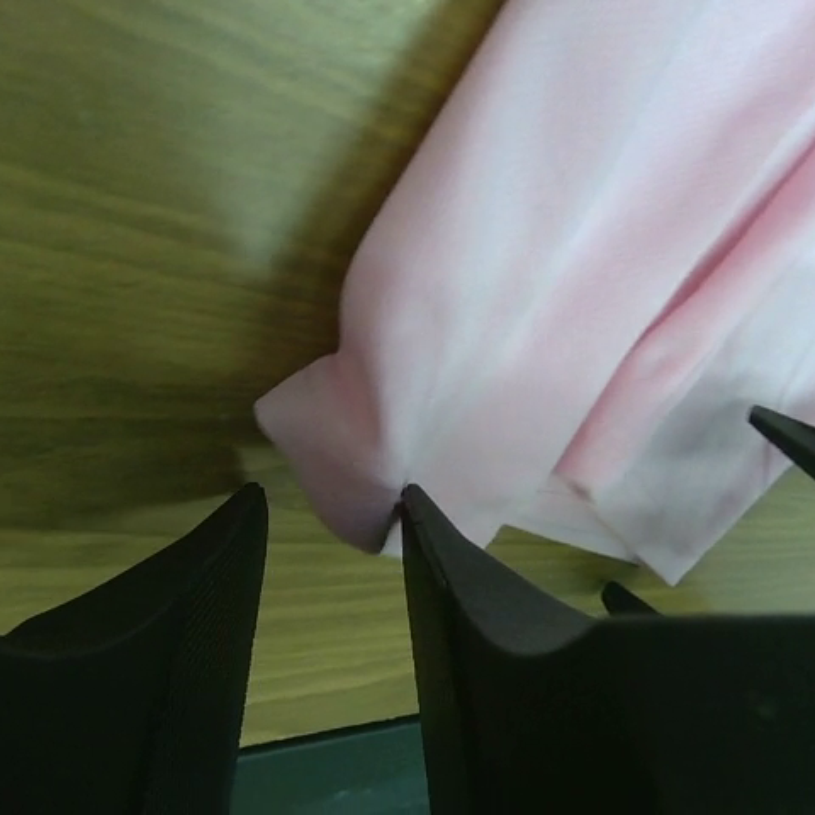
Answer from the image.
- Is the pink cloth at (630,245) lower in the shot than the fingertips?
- No.
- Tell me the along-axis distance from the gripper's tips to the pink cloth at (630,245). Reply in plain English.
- The along-axis distance from the fingertips to the pink cloth at (630,245) works out to 4.8 cm.
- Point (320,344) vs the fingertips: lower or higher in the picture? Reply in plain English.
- In the picture, point (320,344) appears higher than the fingertips.
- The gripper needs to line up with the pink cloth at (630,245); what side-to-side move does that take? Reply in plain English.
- The off-center distance of the pink cloth at (630,245) from the gripper centerline is 7.0 cm to the right.
